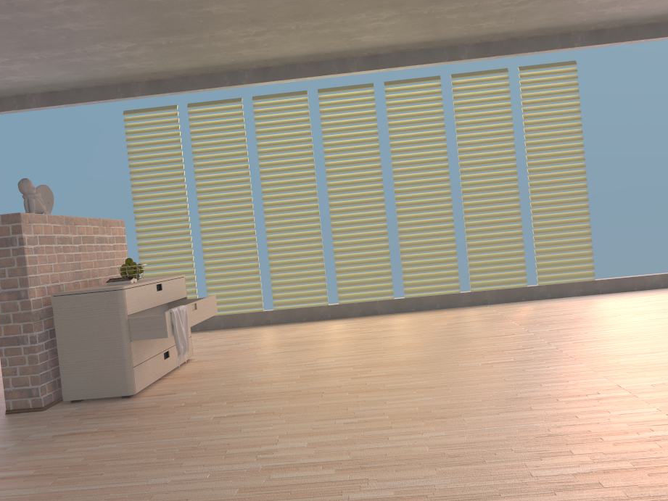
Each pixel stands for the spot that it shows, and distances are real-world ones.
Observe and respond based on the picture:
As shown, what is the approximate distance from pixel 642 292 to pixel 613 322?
1730 millimetres

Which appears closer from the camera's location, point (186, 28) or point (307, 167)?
point (186, 28)

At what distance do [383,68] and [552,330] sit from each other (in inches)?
121

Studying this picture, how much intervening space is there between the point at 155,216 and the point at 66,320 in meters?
2.92

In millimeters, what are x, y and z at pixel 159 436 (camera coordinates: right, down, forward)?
(-729, 781, 2691)

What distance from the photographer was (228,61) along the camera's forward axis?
19.3ft

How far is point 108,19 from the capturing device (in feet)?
15.2

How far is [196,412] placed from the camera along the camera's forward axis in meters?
3.05

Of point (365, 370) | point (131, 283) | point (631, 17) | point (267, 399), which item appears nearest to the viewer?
point (267, 399)

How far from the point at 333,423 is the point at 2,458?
52.9 inches

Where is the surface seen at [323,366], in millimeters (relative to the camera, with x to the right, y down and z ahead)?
(-61, 700, 3869)

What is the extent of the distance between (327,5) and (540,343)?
2827mm

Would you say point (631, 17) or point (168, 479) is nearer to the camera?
point (168, 479)

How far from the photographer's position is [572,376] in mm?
3004

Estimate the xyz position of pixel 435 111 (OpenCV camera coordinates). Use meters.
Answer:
(0.97, -1.33, 6.15)

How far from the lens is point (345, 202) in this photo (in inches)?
245

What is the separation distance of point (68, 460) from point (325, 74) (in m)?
4.55

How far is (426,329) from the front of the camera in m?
4.94

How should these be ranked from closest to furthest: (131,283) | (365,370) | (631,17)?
(365,370) → (131,283) → (631,17)

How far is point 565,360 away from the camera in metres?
3.36

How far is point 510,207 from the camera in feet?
20.1

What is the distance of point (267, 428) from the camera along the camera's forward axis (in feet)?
8.68

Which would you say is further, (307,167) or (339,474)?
(307,167)
